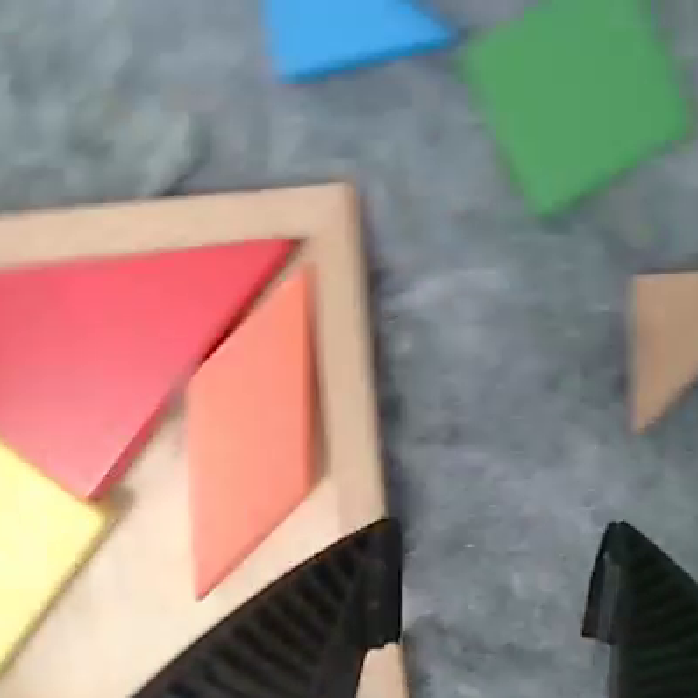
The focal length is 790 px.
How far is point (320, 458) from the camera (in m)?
0.177
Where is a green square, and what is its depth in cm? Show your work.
Pixel: (574, 79)
Edges: (495, 133), (663, 49)
Span in pixels = √((663 − 495)² + (133 − 49)²) = 188 px
Actual span ≈ 3.8 cm
Depth = focal length × actual span ÷ span in pixels = 790 × 3.8 ÷ 188 = 16.0 cm
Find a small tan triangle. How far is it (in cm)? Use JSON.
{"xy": [691, 314], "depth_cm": 17.1}
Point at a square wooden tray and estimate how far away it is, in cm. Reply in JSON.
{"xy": [130, 612], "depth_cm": 18.6}
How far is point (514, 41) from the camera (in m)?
0.160
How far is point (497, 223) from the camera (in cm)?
17.3
